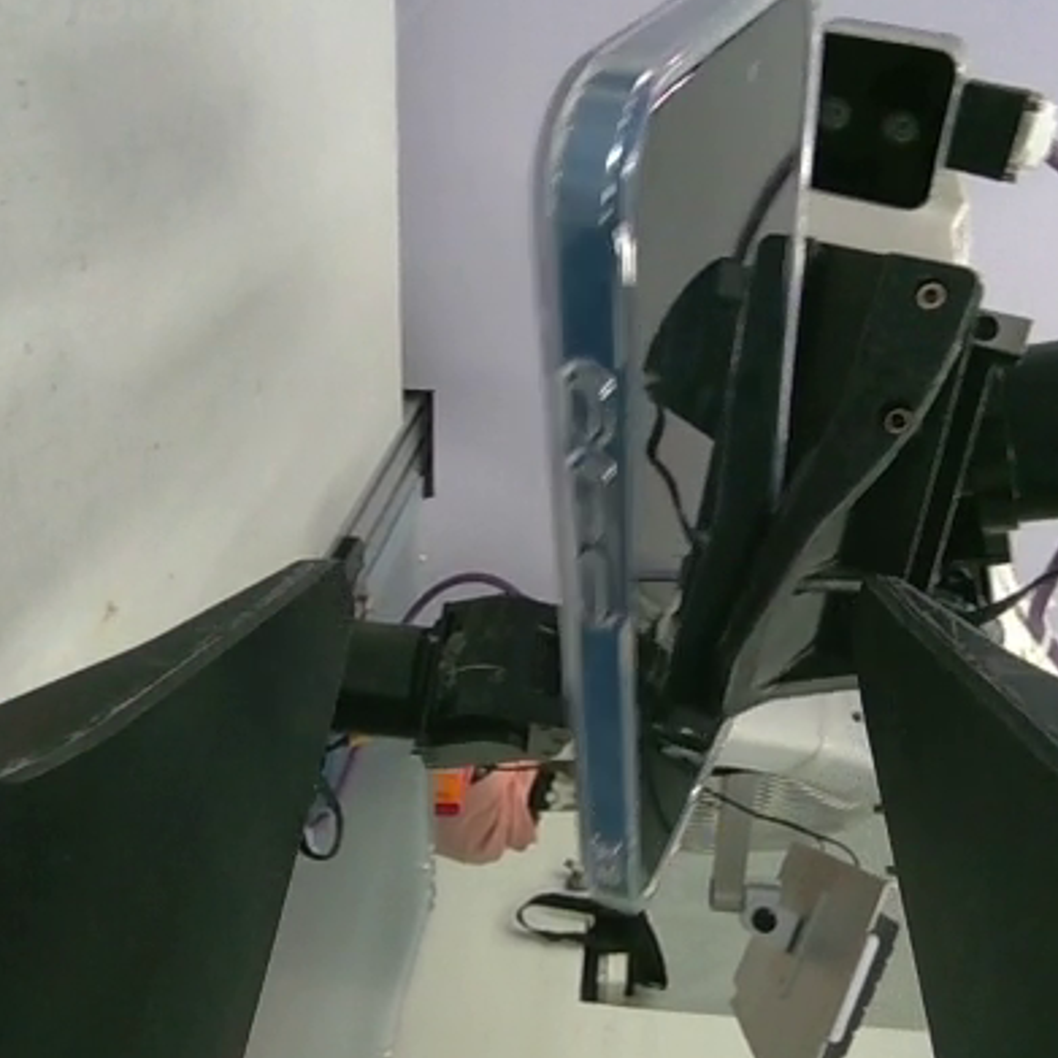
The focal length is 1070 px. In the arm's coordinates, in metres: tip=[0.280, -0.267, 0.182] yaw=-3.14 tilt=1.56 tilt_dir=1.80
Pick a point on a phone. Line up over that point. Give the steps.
Phone: pixel (677, 150)
Going straight down, the gripper lands at: (597, 589)
Offset right in the picture ≈ 0.060 m
Offset up in the picture ≈ -0.008 m, after correcting for the viewing angle (in raw pixels, the point is above the landing spot)
Picture right, in the arm's axes = (cos(yaw), sin(yaw)) = (cos(-3.14), sin(-3.14)) = (-1.000, -0.002)
Picture up, in the arm's axes = (-sin(yaw), cos(yaw)) = (0.002, -1.000)
Move = offset right × picture right + offset up × picture up = 0.060 × (-1.000, -0.002) + (-0.008) × (0.002, -1.000) = (-0.060, 0.008) m
Goal = tip + move = (0.280, -0.267) + (-0.060, 0.008) = (0.220, -0.259) m
Distance to move = √((-0.060)² + 0.008²) = 0.061 m
Lined up before the move (within 0.02 m)? 0.061 ≥ 0.02, so no
